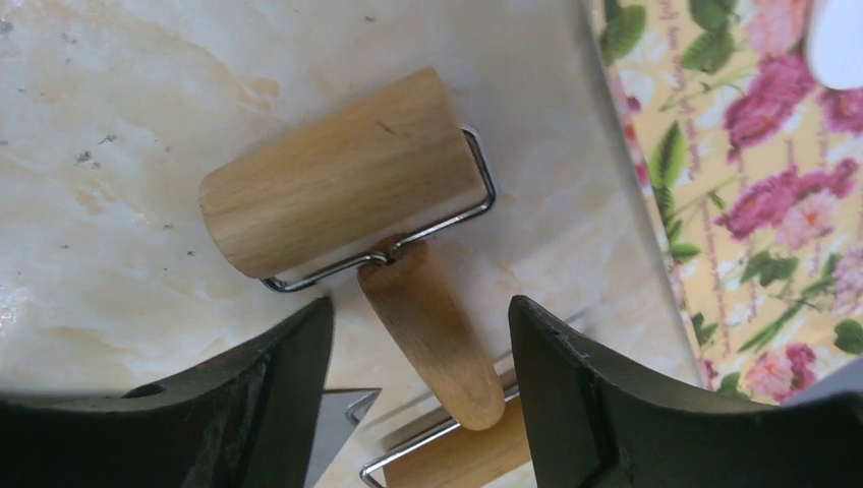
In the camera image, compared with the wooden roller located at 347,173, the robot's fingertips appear lower.
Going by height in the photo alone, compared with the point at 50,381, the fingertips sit higher.
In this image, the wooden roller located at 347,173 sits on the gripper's left.
